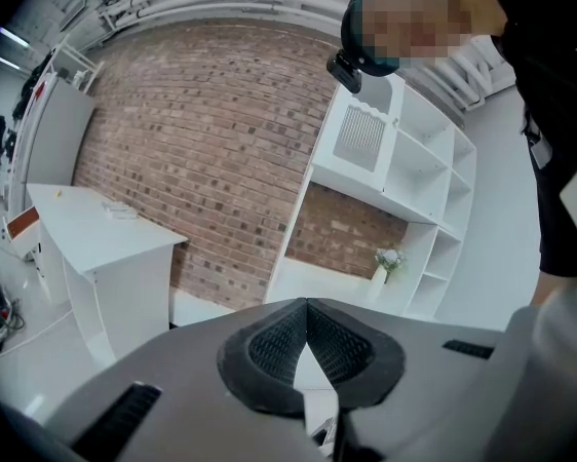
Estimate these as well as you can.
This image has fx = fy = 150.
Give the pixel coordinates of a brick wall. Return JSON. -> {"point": [201, 164]}
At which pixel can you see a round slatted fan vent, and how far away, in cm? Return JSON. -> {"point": null, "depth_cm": null}
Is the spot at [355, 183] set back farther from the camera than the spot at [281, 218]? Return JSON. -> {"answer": false}
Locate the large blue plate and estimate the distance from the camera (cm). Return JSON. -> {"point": null, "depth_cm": null}
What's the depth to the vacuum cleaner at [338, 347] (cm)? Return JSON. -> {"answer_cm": null}
